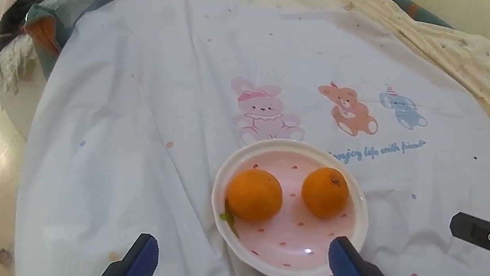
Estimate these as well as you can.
Prompt: I'd like to know the width of the large orange near (253, 195). (in millimetres) Roughly is fine. Leave out the unit.
Response: 62

Prompt: Out of the white cartoon-print cloth near (161, 84) and the pink-and-white round plate, which is closer in?
Response: pink-and-white round plate

